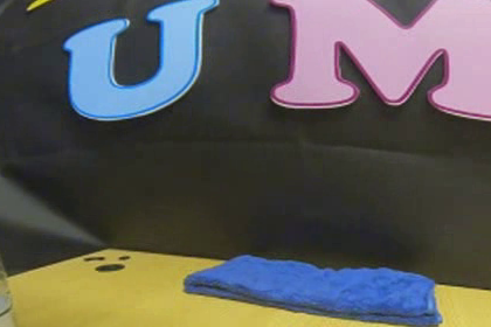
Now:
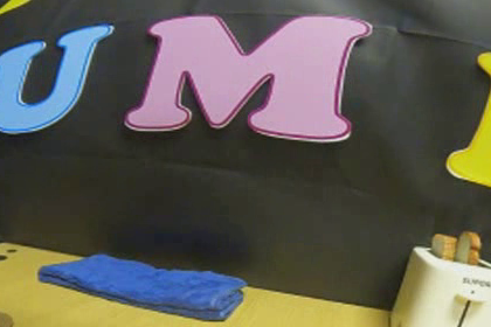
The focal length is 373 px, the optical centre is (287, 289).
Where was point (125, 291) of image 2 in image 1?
[313, 299]
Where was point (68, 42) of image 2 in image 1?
[162, 16]
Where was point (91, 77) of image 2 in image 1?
[209, 51]
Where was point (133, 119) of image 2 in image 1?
[283, 95]
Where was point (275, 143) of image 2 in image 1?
[459, 123]
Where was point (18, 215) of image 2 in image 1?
[125, 217]
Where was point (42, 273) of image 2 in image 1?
[191, 283]
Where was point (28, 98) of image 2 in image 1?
[126, 79]
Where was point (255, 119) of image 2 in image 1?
[437, 97]
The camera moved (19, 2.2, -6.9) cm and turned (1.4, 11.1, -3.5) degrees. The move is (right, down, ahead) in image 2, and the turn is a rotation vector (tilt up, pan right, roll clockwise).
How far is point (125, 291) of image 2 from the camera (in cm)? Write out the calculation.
Same point in image 1: (313, 299)
Lens distortion: too large to triangulate
Depth: about 54.1 cm
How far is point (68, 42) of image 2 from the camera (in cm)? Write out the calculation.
Same point in image 1: (162, 16)
Lens distortion: too large to triangulate
Depth: about 51.8 cm
